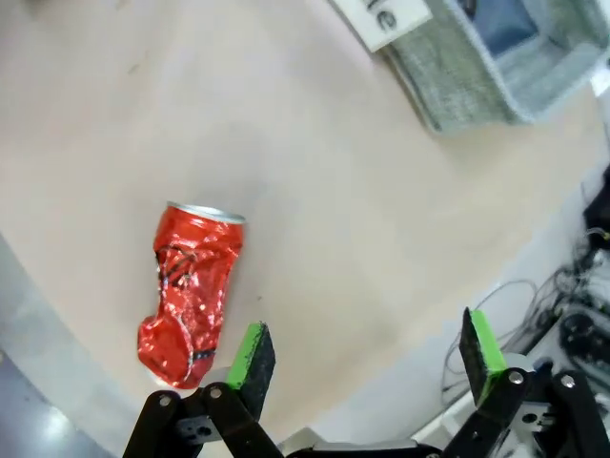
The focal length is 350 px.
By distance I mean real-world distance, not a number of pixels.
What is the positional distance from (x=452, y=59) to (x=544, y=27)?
20.7 centimetres

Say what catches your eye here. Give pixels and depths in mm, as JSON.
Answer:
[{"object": "worktop", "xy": [315, 192], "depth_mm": 251}]

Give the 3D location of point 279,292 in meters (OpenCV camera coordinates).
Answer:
(-0.019, 0.044, 0.260)

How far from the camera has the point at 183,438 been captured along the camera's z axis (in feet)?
0.289

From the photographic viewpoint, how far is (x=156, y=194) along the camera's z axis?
22.6cm

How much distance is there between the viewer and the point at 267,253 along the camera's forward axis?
0.252 metres

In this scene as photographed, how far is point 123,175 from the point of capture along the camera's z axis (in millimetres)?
218

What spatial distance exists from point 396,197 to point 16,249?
31.0cm

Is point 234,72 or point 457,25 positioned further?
point 234,72

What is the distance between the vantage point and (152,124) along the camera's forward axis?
8.52 inches

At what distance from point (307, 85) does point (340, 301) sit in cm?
16.8

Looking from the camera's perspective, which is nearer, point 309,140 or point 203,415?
point 203,415

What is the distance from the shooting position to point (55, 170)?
204 millimetres

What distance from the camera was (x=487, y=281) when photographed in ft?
1.003

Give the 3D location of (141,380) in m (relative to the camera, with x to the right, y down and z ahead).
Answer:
(-0.136, 0.121, 0.247)

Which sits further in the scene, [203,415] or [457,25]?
[457,25]

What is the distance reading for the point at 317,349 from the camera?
277mm

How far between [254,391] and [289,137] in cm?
17.9
